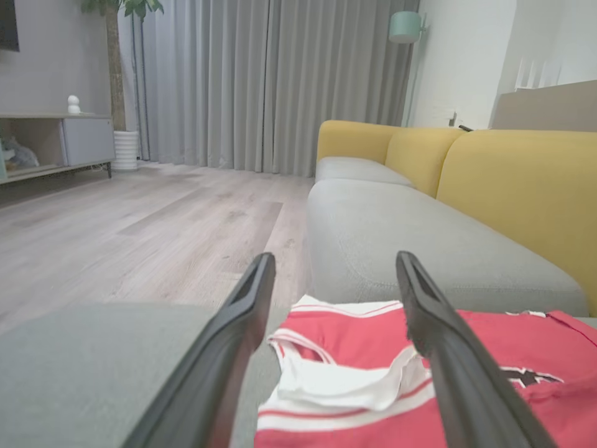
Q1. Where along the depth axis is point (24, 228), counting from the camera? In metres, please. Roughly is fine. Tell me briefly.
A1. Measured from the camera, point (24, 228) is 1.5 metres away.

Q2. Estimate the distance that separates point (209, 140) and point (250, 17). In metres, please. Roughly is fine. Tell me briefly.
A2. Going straight from point (209, 140) to point (250, 17) covers 1.3 metres.

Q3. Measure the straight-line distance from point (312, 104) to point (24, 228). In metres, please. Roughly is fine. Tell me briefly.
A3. The direct distance between point (312, 104) and point (24, 228) works out to 2.8 metres.

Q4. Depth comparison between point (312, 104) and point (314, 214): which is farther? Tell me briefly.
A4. Looking at point (312, 104) and point (314, 214), the one further back is point (312, 104).

